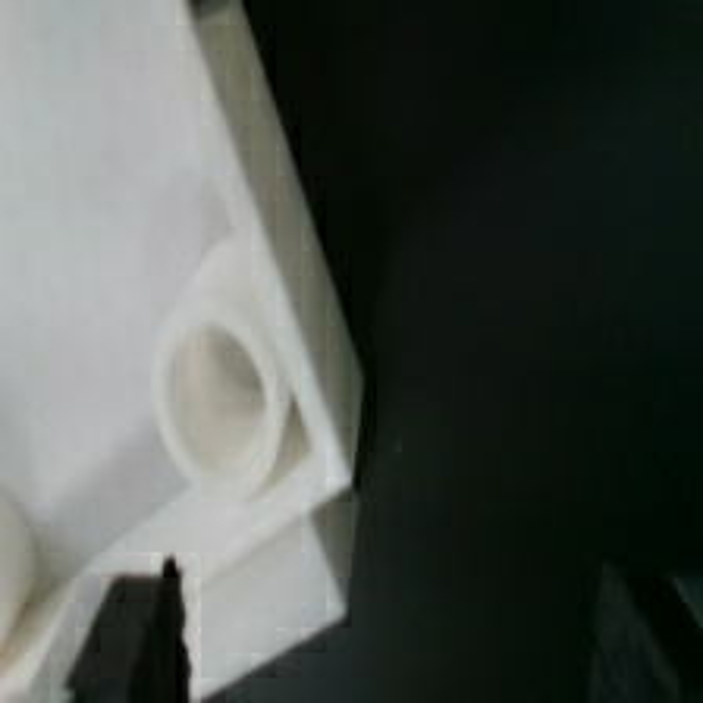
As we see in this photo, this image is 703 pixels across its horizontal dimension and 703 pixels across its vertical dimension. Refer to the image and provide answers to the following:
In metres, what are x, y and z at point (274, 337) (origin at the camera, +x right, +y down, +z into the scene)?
(-0.019, -0.001, 0.114)

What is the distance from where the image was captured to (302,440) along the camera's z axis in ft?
0.410

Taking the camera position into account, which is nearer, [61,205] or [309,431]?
[309,431]

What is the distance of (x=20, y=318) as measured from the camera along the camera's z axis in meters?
0.156

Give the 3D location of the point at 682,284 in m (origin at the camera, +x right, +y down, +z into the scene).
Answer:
(0.087, -0.009, 0.133)

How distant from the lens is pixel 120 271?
147 mm

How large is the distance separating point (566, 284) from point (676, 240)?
27mm

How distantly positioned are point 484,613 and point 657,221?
86 mm

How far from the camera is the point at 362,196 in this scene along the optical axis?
0.447ft

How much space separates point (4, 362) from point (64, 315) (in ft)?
0.088

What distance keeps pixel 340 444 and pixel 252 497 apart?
2.5 cm

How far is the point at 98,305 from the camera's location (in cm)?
15.1

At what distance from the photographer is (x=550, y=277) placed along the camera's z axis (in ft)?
0.447

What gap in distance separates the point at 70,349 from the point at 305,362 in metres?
0.089

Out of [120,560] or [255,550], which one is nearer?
[255,550]

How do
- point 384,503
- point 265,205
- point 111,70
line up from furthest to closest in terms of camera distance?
1. point 384,503
2. point 111,70
3. point 265,205

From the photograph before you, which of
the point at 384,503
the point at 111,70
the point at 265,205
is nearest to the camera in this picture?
the point at 265,205

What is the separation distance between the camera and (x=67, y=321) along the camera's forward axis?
0.154m

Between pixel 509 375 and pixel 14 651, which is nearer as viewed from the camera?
pixel 509 375

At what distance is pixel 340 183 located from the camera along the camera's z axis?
13.6 cm

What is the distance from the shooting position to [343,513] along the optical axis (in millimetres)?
147

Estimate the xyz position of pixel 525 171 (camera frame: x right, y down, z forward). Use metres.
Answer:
(0.044, -0.026, 0.130)

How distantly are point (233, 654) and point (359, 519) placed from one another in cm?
4.5
